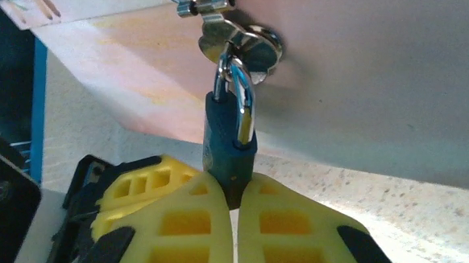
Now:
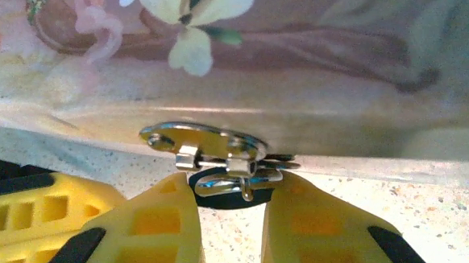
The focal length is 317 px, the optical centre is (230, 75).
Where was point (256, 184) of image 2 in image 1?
moved
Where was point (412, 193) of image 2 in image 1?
out of view
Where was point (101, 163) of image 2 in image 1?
hidden
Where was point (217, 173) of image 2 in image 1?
moved
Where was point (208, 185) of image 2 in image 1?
moved
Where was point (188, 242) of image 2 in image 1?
on the gripper
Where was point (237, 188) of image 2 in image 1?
moved
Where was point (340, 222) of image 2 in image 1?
on the gripper
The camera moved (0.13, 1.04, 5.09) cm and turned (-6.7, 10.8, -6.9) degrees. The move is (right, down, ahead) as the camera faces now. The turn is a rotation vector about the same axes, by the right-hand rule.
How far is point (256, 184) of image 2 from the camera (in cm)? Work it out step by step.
In image 1: it moved, so can't triangulate
Estimated depth ≈ 8.2 cm
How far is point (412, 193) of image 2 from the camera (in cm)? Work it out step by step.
In image 1: out of view, so can't triangulate
Estimated depth ≈ 16.3 cm
